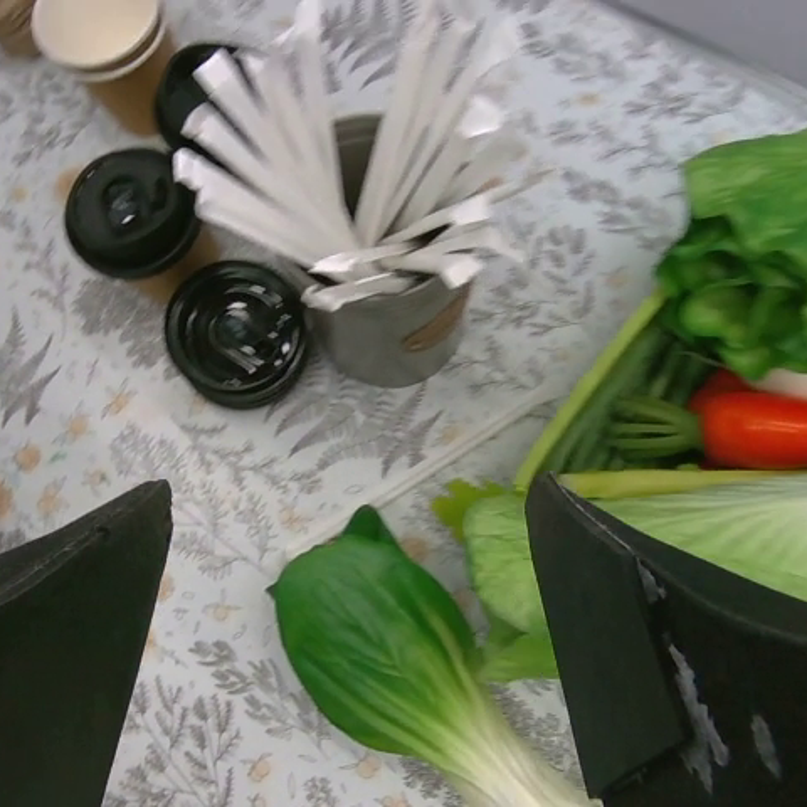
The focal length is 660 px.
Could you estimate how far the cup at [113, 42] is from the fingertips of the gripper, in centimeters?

Around 41.7 cm

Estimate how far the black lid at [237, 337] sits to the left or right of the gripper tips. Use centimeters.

Left by 7.6 cm

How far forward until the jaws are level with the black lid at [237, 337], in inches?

Around 9.2 in

